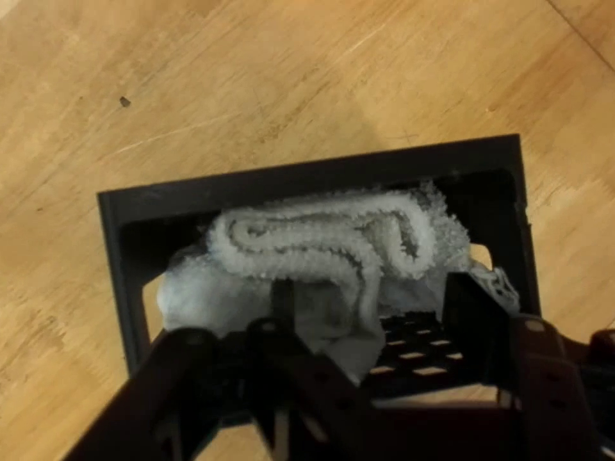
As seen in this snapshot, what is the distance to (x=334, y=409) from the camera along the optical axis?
8.5cm

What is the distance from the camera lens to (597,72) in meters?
0.302

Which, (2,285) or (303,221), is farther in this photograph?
(2,285)

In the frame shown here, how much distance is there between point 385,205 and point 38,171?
207 millimetres

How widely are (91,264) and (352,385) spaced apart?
22.1 centimetres

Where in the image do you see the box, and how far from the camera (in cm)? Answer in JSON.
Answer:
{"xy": [310, 171], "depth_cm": 14.4}

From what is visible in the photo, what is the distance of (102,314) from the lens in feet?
0.884

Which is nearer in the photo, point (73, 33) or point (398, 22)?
point (73, 33)

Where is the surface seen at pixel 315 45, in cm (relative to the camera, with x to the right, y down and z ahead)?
(0.4, -11.0, 28.0)

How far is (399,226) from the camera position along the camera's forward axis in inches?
6.66

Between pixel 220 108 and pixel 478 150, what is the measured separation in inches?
6.66

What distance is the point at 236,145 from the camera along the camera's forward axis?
276 mm

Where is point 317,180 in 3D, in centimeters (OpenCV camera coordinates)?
(0.3, -1.5, 14.4)

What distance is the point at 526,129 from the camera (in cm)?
29.7

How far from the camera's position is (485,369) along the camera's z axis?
0.138 metres

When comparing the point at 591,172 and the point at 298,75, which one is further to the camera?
the point at 591,172

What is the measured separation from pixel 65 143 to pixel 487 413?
258 millimetres

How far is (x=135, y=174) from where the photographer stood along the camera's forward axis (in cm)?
26.9
